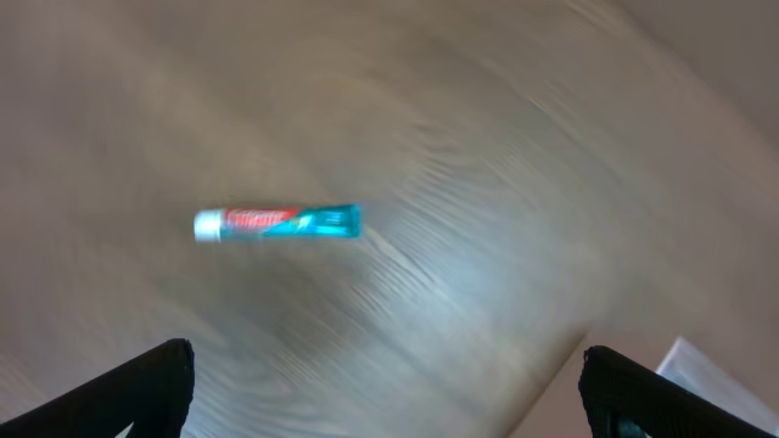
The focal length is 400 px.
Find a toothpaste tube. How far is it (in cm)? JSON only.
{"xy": [228, 224], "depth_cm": 36.5}
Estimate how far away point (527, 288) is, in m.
0.395
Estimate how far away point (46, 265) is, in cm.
35.0
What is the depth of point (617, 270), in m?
0.407
